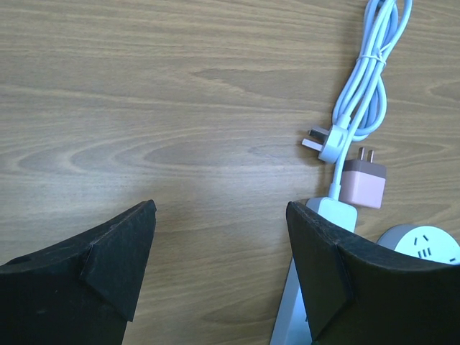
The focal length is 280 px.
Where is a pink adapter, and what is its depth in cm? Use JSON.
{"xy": [363, 176], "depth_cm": 27.6}
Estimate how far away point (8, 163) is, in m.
0.21
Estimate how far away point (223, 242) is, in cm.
25.8
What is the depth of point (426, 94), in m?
0.35
